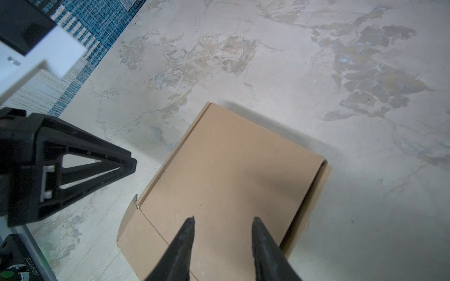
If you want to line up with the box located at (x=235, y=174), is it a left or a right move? right
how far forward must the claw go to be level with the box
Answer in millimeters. 74 mm
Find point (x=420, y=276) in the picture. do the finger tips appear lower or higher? higher
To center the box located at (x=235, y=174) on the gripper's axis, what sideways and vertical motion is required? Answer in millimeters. right 15 mm and down 21 mm
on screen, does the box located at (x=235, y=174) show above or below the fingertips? above
